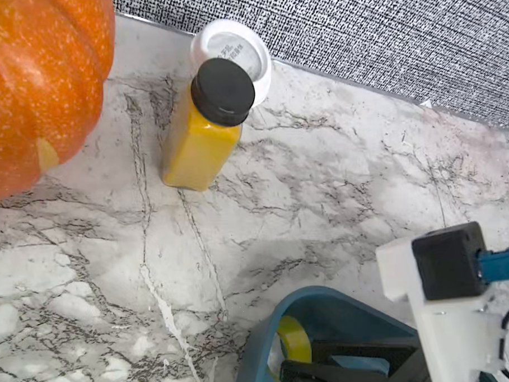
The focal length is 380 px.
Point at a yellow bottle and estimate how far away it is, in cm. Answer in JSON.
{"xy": [215, 102], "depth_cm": 23.9}
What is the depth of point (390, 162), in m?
0.45
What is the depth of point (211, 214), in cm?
33.5
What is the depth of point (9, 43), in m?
0.18
